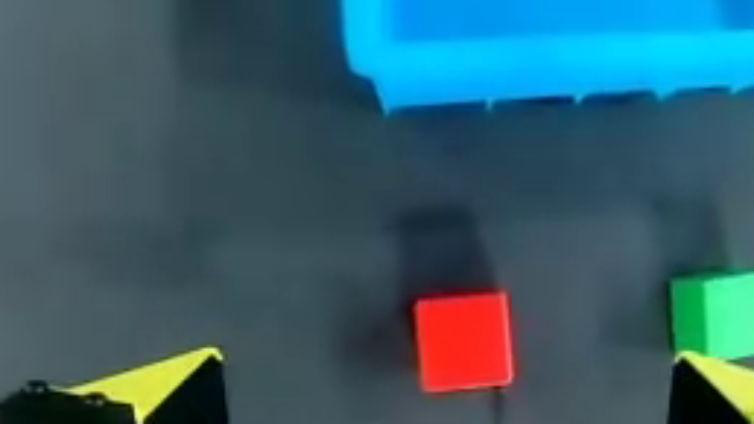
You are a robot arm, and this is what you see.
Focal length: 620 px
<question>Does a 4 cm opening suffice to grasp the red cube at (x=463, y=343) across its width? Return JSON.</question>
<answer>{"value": true}</answer>
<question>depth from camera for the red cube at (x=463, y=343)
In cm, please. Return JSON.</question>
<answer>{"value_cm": 18.6}</answer>
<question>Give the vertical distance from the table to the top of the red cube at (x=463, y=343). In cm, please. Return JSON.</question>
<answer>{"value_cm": 2.8}</answer>
